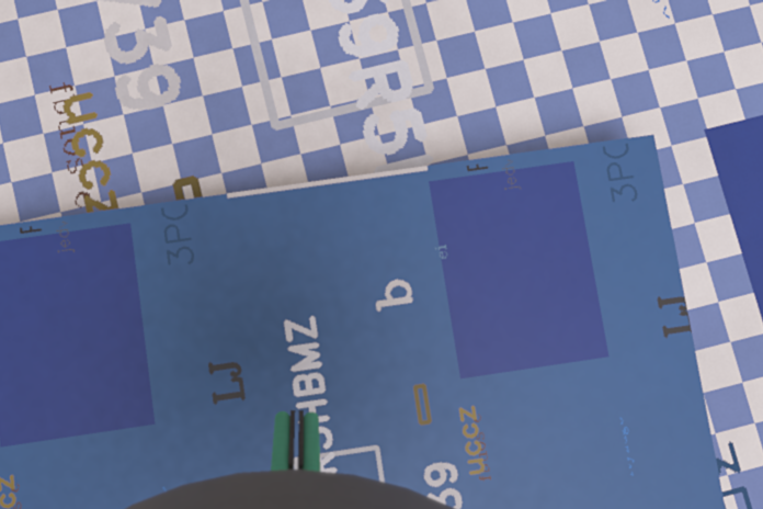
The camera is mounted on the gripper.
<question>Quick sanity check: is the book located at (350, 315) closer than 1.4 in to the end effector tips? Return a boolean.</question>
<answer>false</answer>
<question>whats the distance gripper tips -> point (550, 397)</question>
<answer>10.5 cm</answer>
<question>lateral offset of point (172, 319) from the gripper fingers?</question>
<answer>left 4.0 cm</answer>
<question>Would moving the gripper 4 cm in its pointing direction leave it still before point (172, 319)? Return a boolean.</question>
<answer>true</answer>
